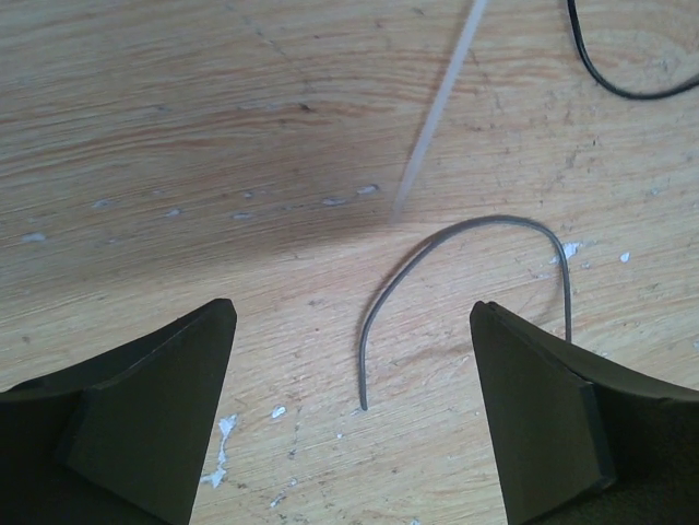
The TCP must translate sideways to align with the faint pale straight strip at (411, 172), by 3 centimetres right.
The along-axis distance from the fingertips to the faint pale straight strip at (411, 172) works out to 7 centimetres.
